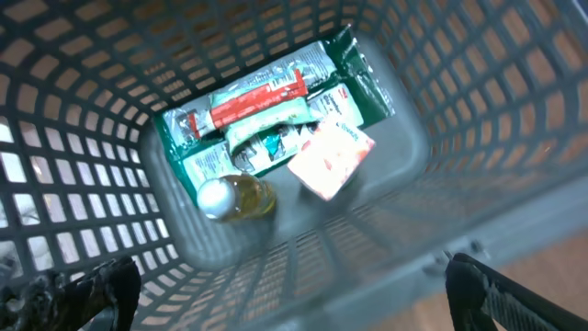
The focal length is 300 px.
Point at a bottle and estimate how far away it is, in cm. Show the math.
Location: (235, 198)
Edges: (233, 175), (238, 219)
Apparent size = sqrt((238 - 233)**2 + (219 - 175)**2) = 44 px
Physical size ~ 3.8 cm
Depth = focal length * physical size / apparent size = 300 * 3.8 / 44 = 25.9 cm
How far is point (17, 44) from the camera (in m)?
0.23
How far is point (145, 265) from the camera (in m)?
0.31
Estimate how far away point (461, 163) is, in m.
0.30
